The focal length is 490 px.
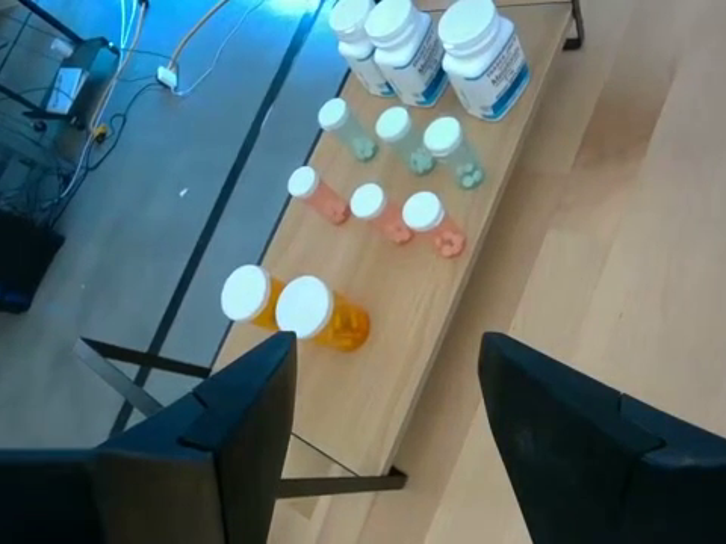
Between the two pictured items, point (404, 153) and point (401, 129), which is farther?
point (404, 153)

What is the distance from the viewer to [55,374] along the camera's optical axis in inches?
83.13

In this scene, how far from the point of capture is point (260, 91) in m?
2.126

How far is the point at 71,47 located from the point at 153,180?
145.0 cm

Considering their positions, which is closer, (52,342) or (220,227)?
(220,227)

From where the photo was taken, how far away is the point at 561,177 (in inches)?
15.77

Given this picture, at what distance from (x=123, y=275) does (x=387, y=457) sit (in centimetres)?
207.8

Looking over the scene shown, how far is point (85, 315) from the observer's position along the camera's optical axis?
2156 millimetres

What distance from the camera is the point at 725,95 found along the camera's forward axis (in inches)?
14.27

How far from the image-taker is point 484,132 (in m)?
0.397

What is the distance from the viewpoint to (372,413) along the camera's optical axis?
0.362 meters

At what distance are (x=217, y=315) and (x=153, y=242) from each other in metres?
0.586

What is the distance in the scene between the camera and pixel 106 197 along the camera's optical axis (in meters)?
2.422

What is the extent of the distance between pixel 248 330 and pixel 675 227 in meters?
0.349

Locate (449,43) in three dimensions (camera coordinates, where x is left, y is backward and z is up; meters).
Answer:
(-0.059, -0.340, 0.158)

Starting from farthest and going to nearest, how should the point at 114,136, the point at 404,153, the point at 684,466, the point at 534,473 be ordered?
the point at 114,136 → the point at 404,153 → the point at 534,473 → the point at 684,466

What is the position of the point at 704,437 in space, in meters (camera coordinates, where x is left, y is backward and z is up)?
(-0.043, -0.063, -0.021)

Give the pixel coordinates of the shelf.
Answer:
(407, 302)
